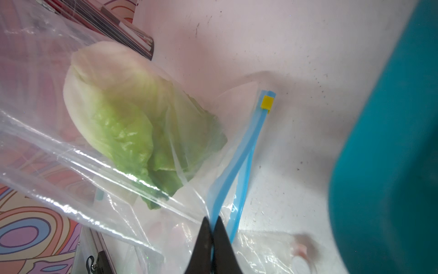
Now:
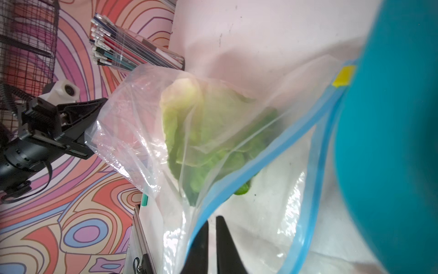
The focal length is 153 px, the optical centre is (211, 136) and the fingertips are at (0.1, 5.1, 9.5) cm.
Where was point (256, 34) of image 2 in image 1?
[235, 35]
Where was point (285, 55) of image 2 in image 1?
[262, 64]
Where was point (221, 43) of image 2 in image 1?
[198, 34]
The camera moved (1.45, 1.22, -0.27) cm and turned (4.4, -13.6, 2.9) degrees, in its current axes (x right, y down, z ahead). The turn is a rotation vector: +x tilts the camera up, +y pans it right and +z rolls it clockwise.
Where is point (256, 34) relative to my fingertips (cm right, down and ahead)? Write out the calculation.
In image 1: (235, 35)
Lens distortion: small, but non-square pixels can throw off triangulation
Depth by eye ≈ 19.6 cm
Right of the camera ≈ 5.7 cm
Down from the camera ≈ -12.2 cm
Offset = (right, down, depth) - fingertips = (5.7, -12.2, 19.6) - (0.1, 5.1, 9.5) = (5.6, -17.3, 10.1) cm
Is that point where the fingertips would close? no
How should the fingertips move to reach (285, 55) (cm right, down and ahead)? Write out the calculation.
In image 1: (262, 64)
Lens distortion: small
With the camera's turn undone = (262, 64) rotated by (-4.4, 13.6, -2.9) degrees = (300, 67)
Disparity in x = 300 - 285 = 15 px
Pixels from centre = 300 - 211 = 89 px
Depth = (focal length * move right - pixels from centre * move ahead) / disparity = (153 * 1.45 - 89 * (-0.27)) / 15 = (221.85 - (-24.03)) / 15 = 245.88 / 15 = 16.4 cm
Right of the camera ≈ 7.9 cm
Down from the camera ≈ -8.1 cm
Offset = (right, down, depth) - fingertips = (7.9, -8.1, 16.4) - (0.1, 5.1, 9.5) = (7.8, -13.2, 6.9) cm
Is that point where the fingertips would close? no
